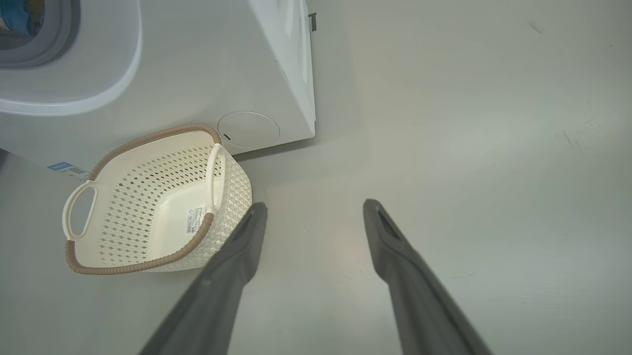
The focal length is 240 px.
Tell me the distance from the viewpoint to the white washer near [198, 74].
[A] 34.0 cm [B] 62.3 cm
A
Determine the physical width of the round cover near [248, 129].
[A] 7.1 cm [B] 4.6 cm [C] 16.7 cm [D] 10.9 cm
D
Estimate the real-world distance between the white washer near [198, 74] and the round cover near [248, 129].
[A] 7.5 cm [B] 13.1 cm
B
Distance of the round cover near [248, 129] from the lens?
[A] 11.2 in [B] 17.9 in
B
